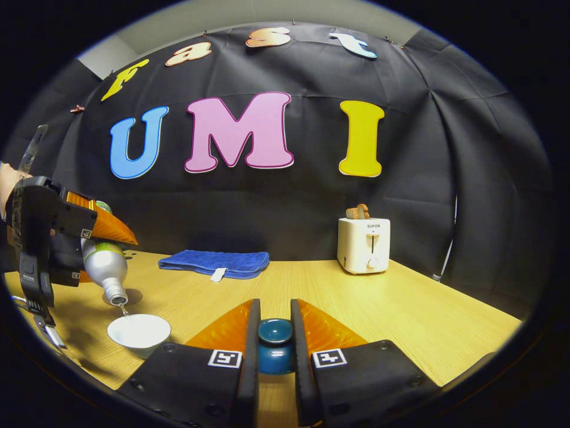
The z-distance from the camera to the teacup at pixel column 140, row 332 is 12.4 cm.
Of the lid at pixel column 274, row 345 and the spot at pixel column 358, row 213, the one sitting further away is the spot at pixel column 358, row 213.
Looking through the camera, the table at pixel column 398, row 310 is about 26.2 cm away.
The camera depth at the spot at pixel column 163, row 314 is 24.5 cm.
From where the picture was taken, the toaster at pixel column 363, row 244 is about 46.4 cm away.
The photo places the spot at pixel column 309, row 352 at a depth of 6.9 cm.
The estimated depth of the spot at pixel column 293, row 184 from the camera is 63.0 cm.
